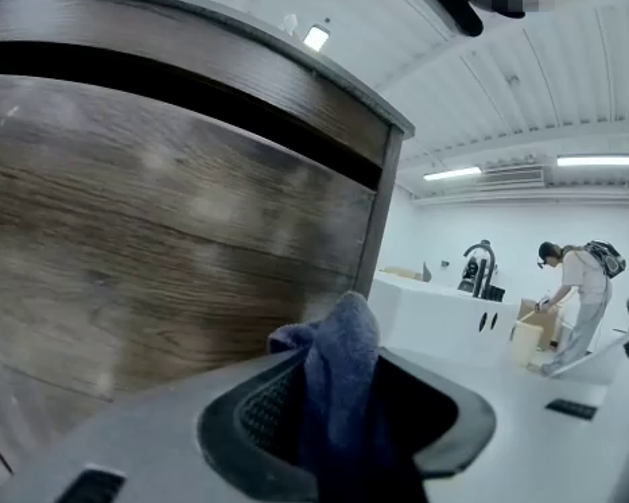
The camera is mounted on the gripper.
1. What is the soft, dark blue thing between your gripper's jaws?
It is a dark blue cloth, like a small towel.
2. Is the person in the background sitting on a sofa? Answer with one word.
No
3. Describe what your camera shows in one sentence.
Your gripper is holding a blue cloth beside a brown wood-grain piece of furniture, while a person wearing a cap and a backpack bends over a box in a white room behind.
4. Compared with the spot at pixel column 198, row 231, is the dark blue towelling cloth at column 342, row 345 closer to the camera? Return a boolean.
true
5. Of the spot at pixel column 216, row 281 and the spot at pixel column 468, row 162, which is a longer way from the camera?
The spot at pixel column 468, row 162, it's more distant.
